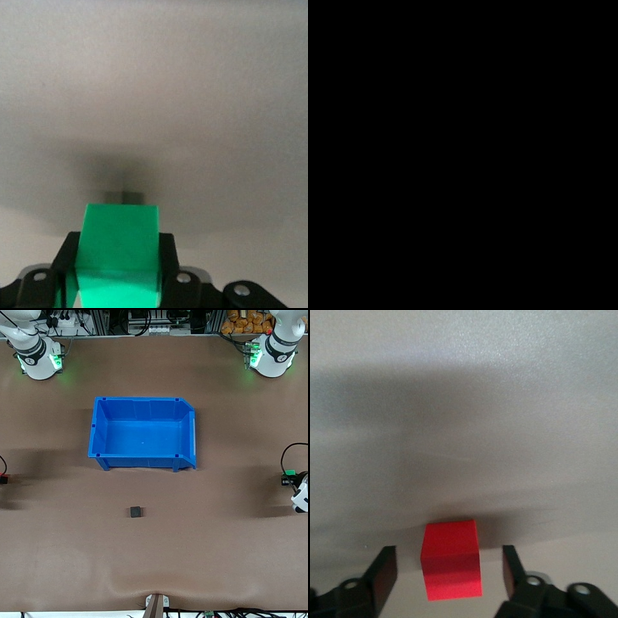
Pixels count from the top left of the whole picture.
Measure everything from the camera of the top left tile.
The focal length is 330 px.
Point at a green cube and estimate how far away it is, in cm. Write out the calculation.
Location: (120, 256)
Edge pixels: (76, 257), (159, 257)
Size in pixels = 159 - 76 = 83 px
Actual size ~ 3.4 cm
Depth = focal length * actual size / size in pixels = 330 * 3.4 / 83 = 13.5 cm
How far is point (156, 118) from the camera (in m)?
0.14
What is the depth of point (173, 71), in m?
0.13
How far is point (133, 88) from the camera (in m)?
0.13
